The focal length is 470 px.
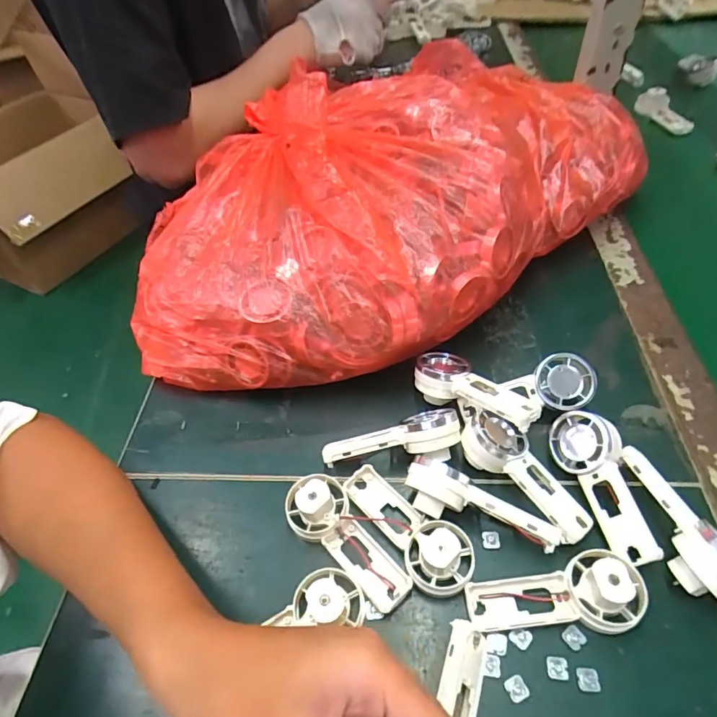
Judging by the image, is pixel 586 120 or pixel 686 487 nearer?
pixel 686 487

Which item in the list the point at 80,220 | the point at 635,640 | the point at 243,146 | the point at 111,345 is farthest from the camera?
the point at 111,345

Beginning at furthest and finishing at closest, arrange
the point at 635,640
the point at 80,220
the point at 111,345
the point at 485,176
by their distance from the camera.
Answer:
the point at 111,345
the point at 80,220
the point at 485,176
the point at 635,640

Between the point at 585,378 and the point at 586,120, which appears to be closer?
the point at 585,378

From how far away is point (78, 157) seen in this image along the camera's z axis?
1.272m

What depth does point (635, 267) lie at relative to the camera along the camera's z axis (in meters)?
0.434

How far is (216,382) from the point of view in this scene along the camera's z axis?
1.209 ft

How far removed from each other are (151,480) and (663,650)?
32.9 centimetres

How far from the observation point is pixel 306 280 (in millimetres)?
340

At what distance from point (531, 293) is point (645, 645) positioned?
0.272 meters

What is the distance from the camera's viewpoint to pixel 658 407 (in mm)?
337

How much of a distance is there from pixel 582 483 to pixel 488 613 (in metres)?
0.098

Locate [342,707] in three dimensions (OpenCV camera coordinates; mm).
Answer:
(-6, 128, 171)

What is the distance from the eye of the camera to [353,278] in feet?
1.095

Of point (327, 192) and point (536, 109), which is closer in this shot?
point (327, 192)

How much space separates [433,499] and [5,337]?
1.905 m

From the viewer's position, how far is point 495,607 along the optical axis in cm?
26.2

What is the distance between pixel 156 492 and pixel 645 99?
28.93 inches

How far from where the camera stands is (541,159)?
44.0cm

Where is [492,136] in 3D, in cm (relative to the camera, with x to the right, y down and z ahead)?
(10.4, -17.2, 36.3)

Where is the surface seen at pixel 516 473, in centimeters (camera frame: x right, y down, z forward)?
(9.8, 7.1, 29.0)

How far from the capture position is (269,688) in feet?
0.571

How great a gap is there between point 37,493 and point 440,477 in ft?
0.785
